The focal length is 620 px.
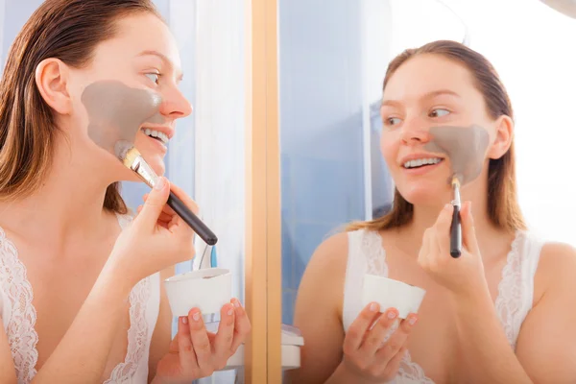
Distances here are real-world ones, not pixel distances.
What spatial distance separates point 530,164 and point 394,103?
245 millimetres

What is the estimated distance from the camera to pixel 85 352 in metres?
0.77

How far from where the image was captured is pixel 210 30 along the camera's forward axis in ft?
3.18

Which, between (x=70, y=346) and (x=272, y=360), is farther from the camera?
(x=272, y=360)

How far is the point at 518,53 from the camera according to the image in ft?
3.36

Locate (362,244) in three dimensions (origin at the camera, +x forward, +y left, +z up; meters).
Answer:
(0.99, -0.12, -0.08)

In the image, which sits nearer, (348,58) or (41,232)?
(41,232)

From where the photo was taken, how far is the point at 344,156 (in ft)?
3.33

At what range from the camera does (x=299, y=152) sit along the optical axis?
101 centimetres

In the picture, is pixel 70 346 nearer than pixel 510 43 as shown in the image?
Yes

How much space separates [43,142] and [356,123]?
1.57 ft

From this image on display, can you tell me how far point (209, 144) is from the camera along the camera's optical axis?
3.14ft

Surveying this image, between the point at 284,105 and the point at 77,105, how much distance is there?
332 mm

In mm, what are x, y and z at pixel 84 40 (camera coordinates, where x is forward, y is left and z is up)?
(848, 280, 208)

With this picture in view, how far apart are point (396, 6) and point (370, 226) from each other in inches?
14.5

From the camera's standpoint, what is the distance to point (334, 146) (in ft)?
3.34

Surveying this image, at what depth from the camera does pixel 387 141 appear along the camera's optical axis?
39.1 inches

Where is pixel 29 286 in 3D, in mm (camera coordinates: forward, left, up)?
(794, 333, -122)

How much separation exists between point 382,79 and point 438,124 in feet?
0.39

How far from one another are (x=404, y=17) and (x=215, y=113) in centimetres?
35

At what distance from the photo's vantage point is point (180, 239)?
33.2 inches
